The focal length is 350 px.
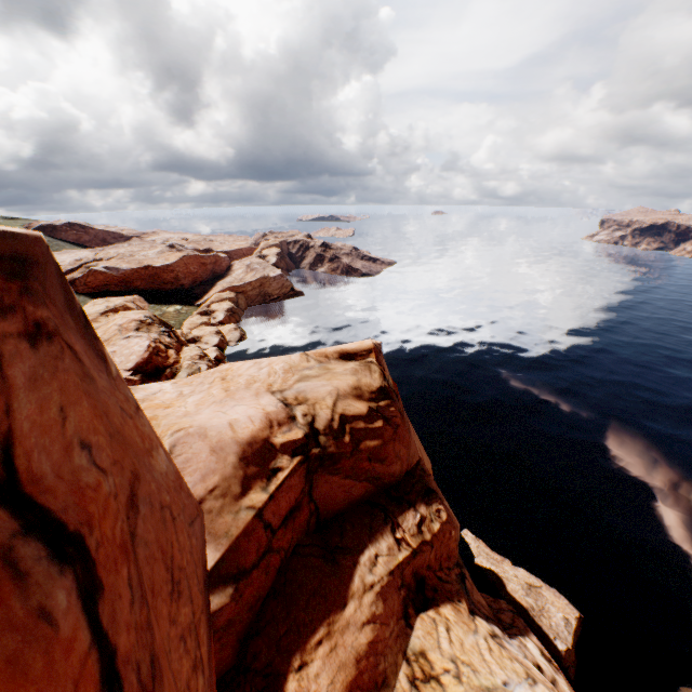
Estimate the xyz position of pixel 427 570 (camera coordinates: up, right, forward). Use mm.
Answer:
(-9195, 3346, 14180)

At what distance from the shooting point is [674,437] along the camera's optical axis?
42250 mm

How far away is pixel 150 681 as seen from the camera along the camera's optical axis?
279 centimetres

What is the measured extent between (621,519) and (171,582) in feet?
136

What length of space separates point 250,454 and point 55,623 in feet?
36.8

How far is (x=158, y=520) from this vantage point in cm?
448

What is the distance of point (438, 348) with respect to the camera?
6494 cm

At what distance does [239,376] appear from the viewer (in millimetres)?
17406

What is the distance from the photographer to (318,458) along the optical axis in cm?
1398

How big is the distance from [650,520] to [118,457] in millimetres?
44209

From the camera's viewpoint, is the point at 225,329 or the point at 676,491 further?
the point at 225,329

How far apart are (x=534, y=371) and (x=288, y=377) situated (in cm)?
5238

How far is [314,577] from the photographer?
11.9m

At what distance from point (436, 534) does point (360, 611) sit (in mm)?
4630

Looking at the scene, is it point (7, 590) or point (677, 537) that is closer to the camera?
point (7, 590)

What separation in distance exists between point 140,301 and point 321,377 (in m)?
71.6

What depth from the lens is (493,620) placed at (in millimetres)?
14664

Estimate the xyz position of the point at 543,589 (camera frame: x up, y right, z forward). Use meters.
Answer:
(-18.56, 15.02, 26.34)

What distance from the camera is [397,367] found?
192 feet

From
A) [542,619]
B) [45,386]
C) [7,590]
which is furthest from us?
[542,619]

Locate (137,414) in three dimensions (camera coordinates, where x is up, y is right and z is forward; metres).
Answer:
(-1.13, -3.42, 5.69)

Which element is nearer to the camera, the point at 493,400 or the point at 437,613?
the point at 437,613

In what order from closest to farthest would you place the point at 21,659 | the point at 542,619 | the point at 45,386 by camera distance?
the point at 21,659 → the point at 45,386 → the point at 542,619
